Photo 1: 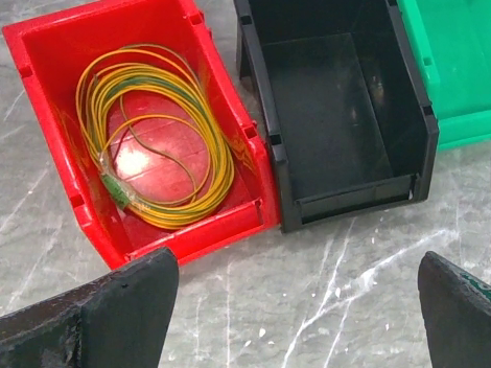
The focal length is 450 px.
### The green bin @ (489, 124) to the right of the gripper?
Yes.

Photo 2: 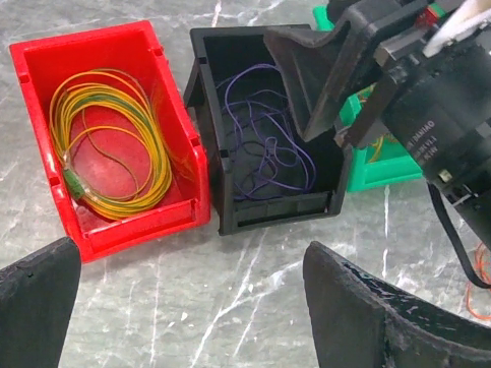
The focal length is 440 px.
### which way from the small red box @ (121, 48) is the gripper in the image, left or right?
Right.

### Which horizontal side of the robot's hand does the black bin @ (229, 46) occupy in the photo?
Right.

